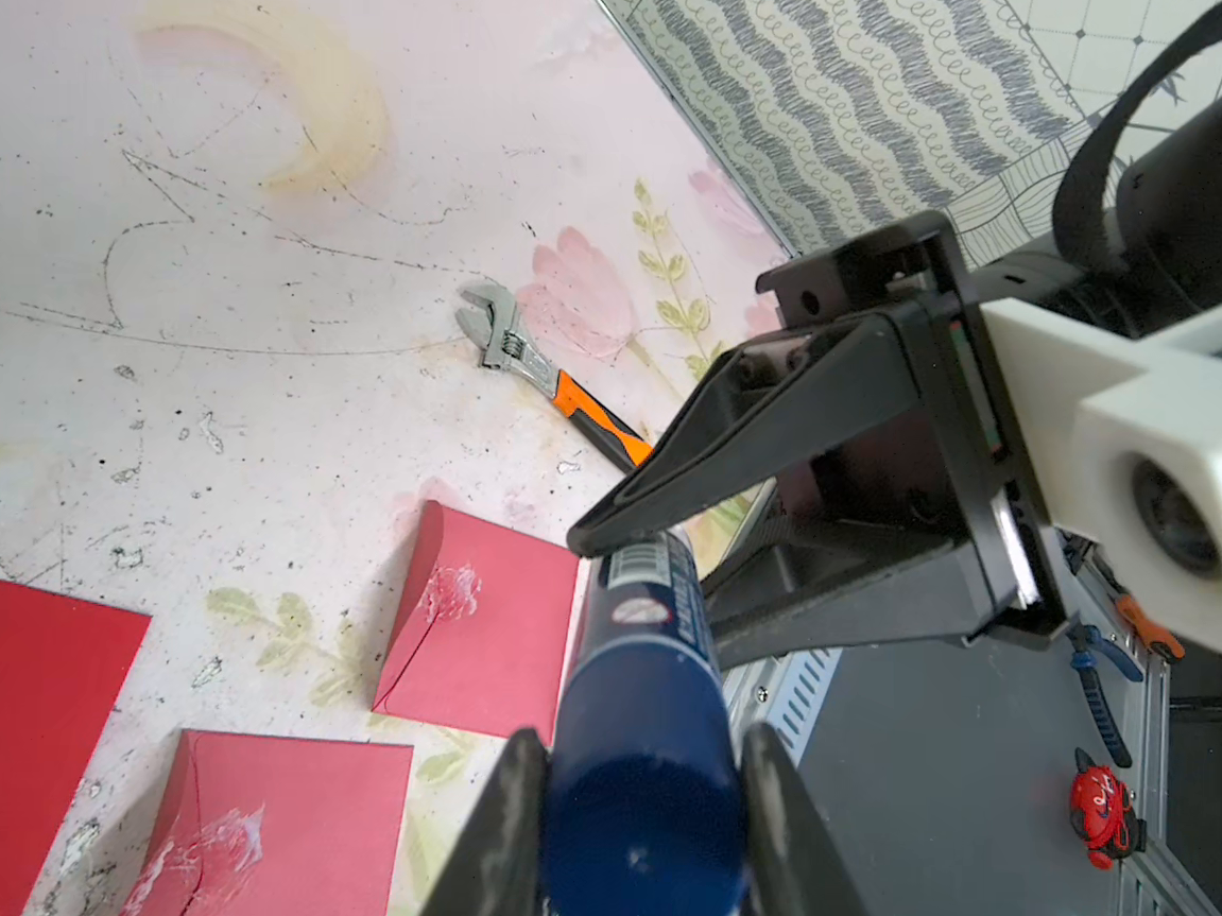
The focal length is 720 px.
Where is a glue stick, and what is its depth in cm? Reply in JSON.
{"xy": [644, 812], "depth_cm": 7.7}
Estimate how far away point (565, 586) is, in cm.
46.7
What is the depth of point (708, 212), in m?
0.688
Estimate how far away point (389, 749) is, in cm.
37.7
